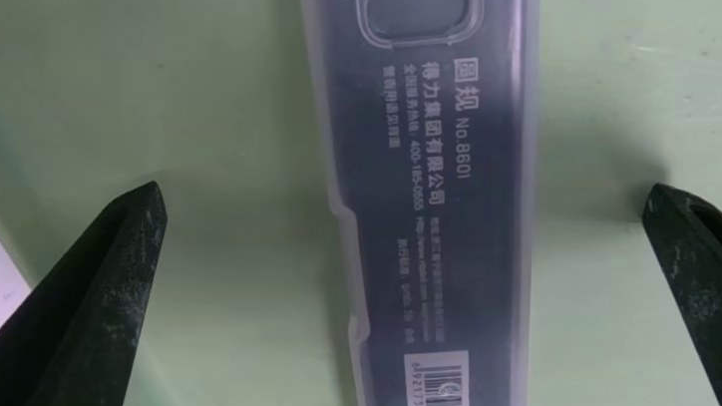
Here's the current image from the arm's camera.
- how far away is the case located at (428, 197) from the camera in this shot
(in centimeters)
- Roughly 11.3 centimeters from the viewpoint.
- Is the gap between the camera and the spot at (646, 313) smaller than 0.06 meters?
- no
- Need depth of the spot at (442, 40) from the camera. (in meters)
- That's 0.101 meters.
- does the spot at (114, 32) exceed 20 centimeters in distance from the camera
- no
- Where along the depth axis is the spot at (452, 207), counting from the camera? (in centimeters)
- I'd estimate 11.4 centimeters.
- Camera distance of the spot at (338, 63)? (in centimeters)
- Its depth is about 10.3 centimeters.
